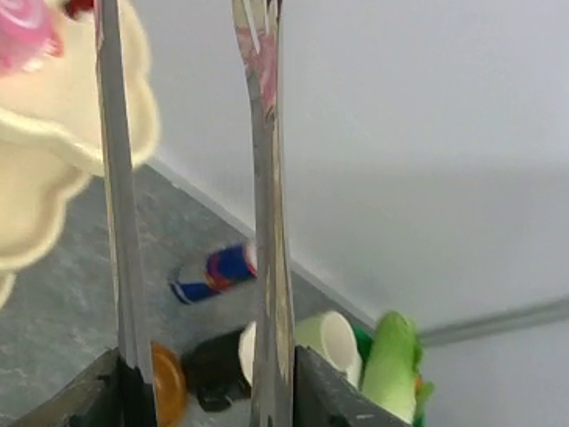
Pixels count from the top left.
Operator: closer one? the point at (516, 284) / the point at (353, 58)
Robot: The point at (353, 58).
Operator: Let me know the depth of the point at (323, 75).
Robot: 71.7 centimeters.
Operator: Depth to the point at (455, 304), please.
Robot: 111.0 centimeters.
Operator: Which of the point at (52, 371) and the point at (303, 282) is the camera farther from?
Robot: The point at (303, 282).
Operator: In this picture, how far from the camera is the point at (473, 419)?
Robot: 106.1 centimeters.
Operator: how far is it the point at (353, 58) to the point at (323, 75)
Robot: 3.9 centimeters.
